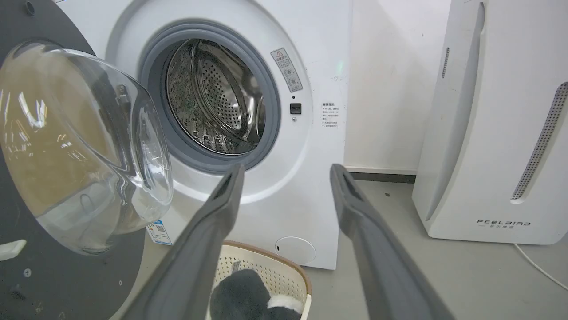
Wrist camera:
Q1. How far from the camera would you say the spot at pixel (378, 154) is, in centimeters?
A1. 94.1 cm or so.

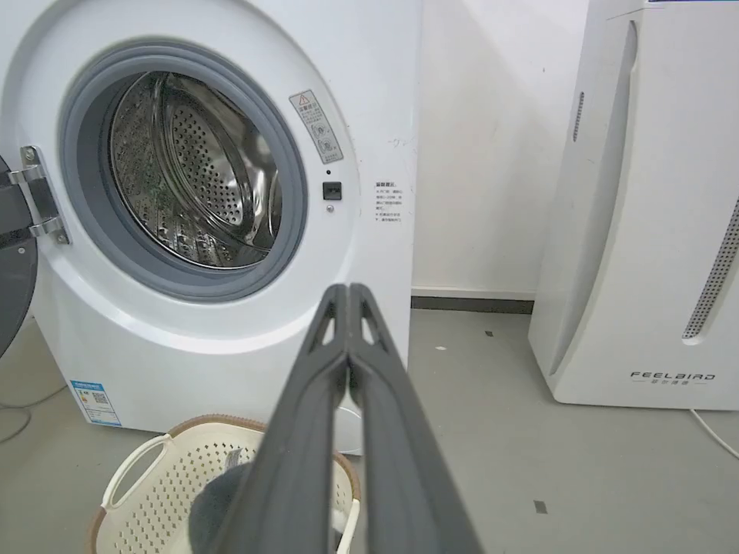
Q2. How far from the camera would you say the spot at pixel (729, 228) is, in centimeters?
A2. 56.3 cm or so.

